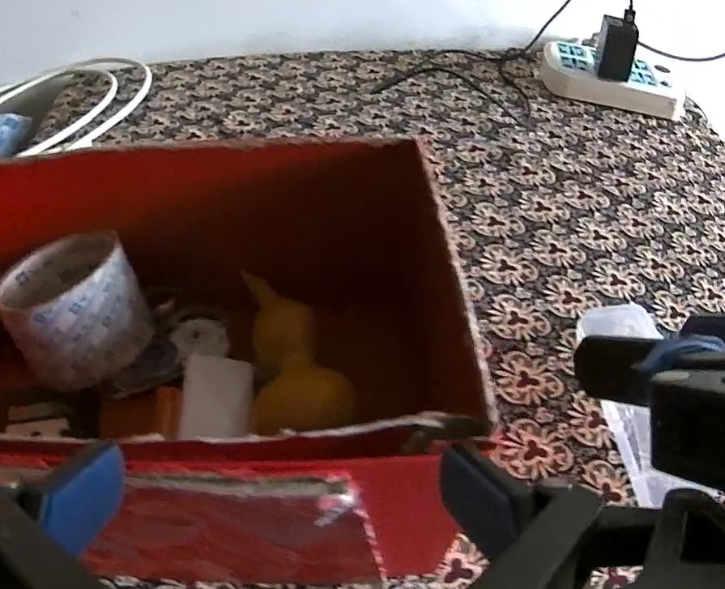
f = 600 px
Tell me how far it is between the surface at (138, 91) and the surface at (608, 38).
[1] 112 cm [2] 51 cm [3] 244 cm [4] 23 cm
2
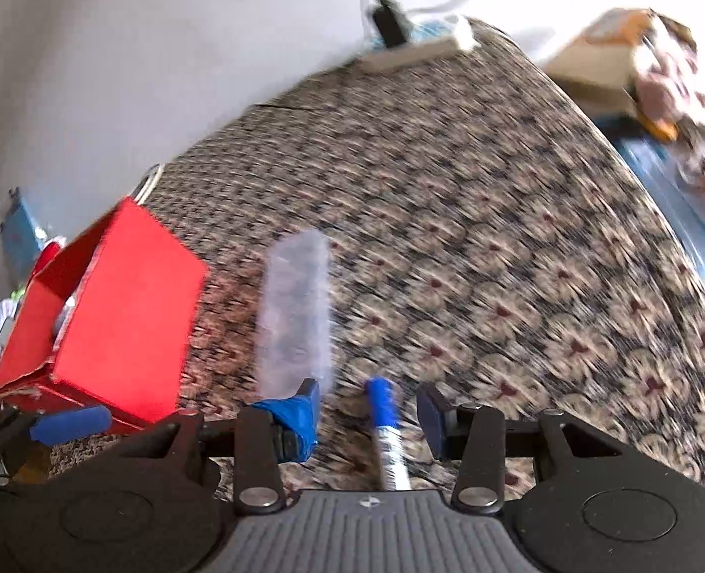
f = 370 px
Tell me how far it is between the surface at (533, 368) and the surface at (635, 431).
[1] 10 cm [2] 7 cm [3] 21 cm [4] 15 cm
2
